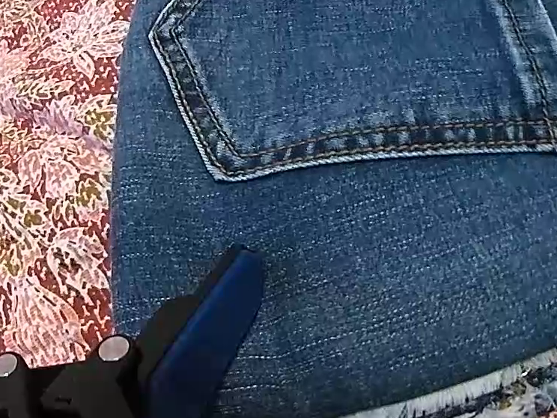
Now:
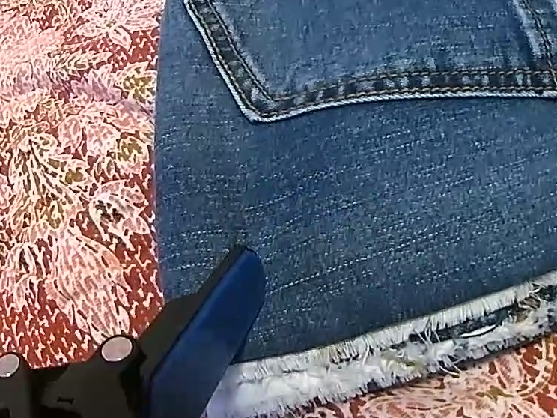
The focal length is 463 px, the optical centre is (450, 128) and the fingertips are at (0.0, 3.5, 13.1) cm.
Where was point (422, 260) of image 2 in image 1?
[398, 341]
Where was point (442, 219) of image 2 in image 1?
[419, 296]
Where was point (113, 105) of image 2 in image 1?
[74, 139]
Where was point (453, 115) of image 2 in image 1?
[434, 177]
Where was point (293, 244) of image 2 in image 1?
[263, 321]
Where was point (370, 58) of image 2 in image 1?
[343, 111]
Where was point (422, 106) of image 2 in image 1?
[399, 167]
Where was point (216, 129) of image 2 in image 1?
[179, 186]
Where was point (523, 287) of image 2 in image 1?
[510, 370]
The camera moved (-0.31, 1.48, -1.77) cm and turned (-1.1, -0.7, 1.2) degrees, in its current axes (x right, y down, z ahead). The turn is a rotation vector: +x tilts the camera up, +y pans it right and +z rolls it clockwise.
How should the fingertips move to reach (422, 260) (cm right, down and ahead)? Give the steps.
In image 1: (398, 341)
Lens distortion: too large to triangulate
Depth ≈ 11.8 cm
Right of the camera = (x - centre x) × depth / focal length = (422 - 450) × 11.8 / 463 = -0.7 cm
Down from the camera = (y - centre y) × depth / focal length = (260 - 128) × 11.8 / 463 = 3.4 cm
From the fingertips = (right, down, depth) - fingertips = (-0.7, 3.4, 11.8) - (0.0, 3.5, 13.1) = (-0.7, -0.1, -1.3) cm
Would closing now pinch that exact spot? yes
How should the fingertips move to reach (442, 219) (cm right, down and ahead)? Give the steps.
In image 1: (419, 296)
Lens distortion: too large to triangulate
Depth ≈ 12.5 cm
Right of the camera = (x - centre x) × depth / focal length = (442 - 450) × 12.5 / 463 = -0.2 cm
Down from the camera = (y - centre y) × depth / focal length = (219 - 128) × 12.5 / 463 = 2.5 cm
From the fingertips = (right, down, depth) - fingertips = (-0.2, 2.5, 12.5) - (0.0, 3.5, 13.1) = (-0.2, -1.0, -0.6) cm
Would closing now pinch that exact spot? maybe
